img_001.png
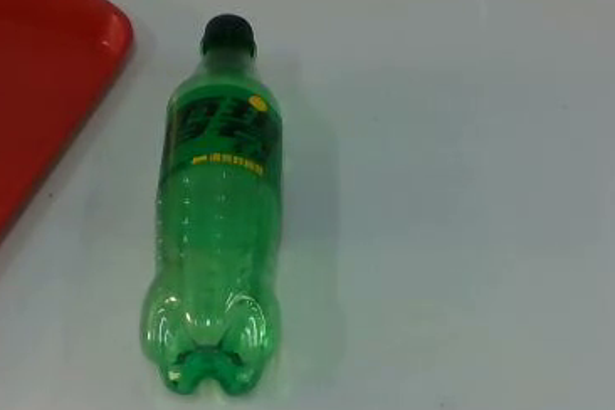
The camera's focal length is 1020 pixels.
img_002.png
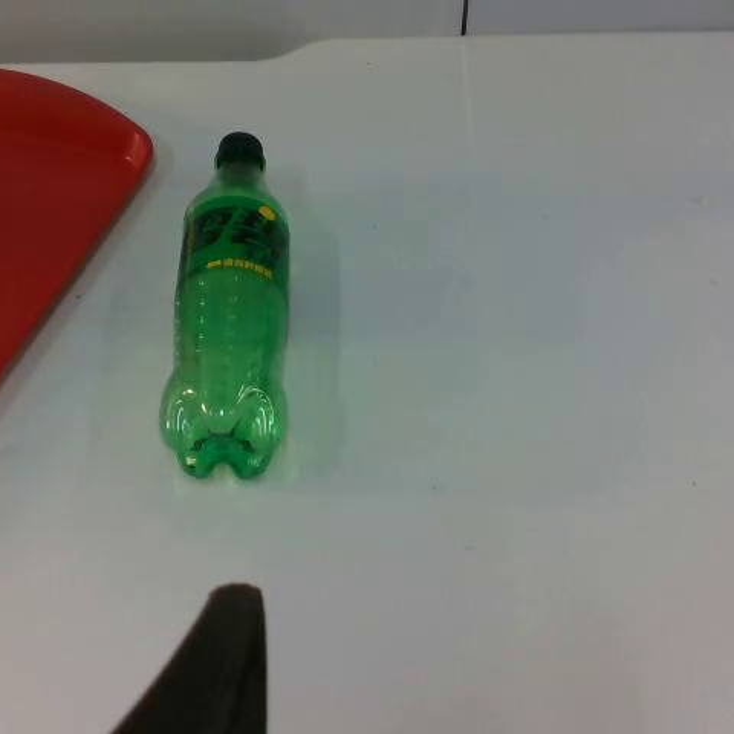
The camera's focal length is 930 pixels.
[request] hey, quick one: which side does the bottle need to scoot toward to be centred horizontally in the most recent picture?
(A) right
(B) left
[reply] A
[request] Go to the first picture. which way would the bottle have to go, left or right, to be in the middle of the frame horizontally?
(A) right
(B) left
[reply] A
